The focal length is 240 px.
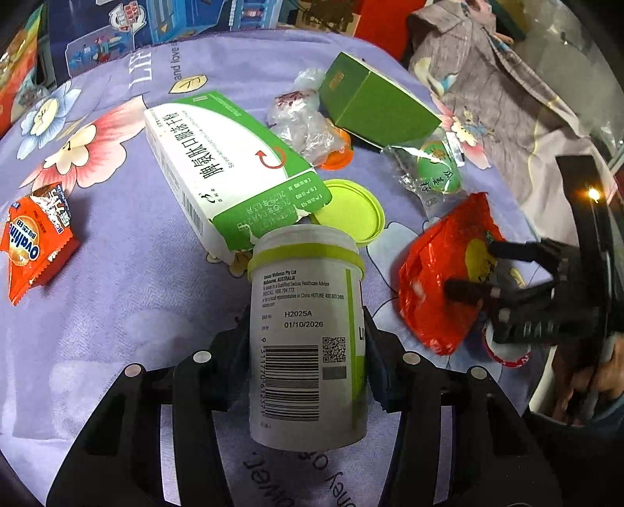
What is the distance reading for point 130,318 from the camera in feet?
0.34

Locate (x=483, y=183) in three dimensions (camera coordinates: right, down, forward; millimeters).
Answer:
(250, -99, 258)

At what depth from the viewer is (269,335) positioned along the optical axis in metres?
0.08

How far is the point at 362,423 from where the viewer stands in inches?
2.84

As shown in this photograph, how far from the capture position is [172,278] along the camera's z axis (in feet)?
0.40

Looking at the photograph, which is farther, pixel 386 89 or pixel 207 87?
pixel 207 87

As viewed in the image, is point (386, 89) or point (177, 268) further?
point (386, 89)

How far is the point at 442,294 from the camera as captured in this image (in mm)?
147

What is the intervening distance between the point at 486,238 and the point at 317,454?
235 millimetres

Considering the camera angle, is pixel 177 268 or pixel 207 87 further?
pixel 207 87

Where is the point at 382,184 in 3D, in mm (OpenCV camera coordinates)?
(69, -62, 201)

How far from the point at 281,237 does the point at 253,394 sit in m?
0.06

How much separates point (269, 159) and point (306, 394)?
0.13m

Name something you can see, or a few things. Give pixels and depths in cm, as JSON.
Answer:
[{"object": "white bottle", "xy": [308, 332], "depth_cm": 7.8}]

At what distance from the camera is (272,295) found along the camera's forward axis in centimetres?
8.8

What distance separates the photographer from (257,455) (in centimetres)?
8.6

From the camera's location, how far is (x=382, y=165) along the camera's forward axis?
0.707 ft

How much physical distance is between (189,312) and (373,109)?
20.6 cm
